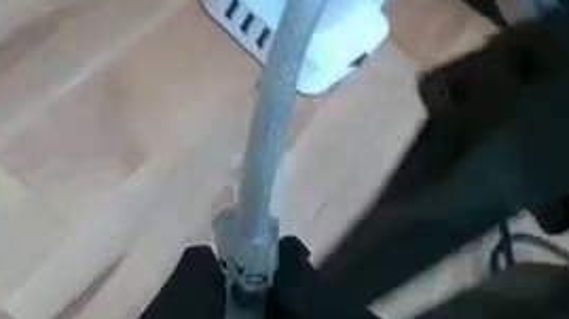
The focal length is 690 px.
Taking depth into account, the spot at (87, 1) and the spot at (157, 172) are 9.8 centimeters apart.
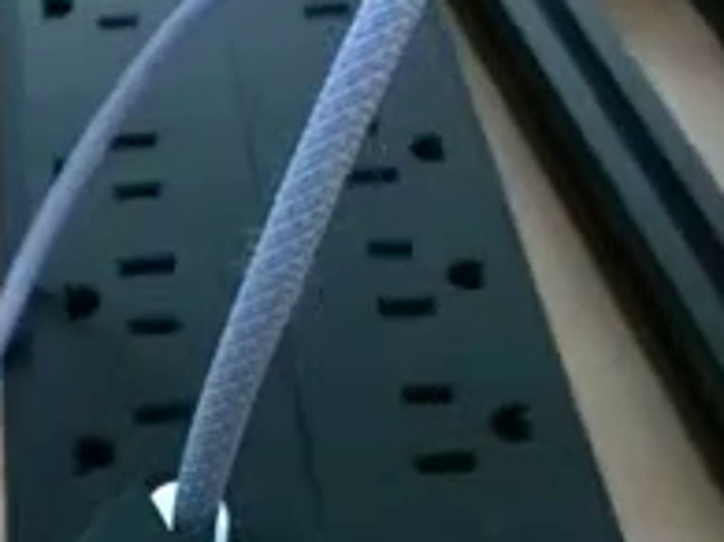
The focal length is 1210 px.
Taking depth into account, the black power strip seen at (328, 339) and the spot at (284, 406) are 1.5 centimeters apart.
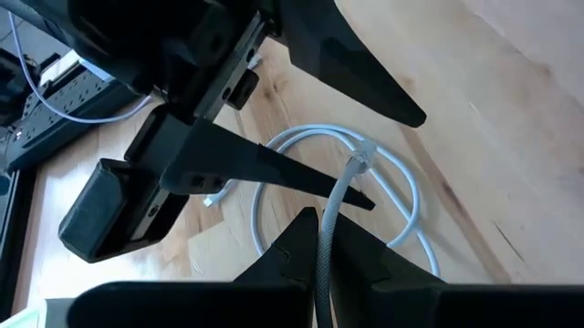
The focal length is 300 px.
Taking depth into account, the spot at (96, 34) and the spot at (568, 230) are 24.5 centimeters apart.
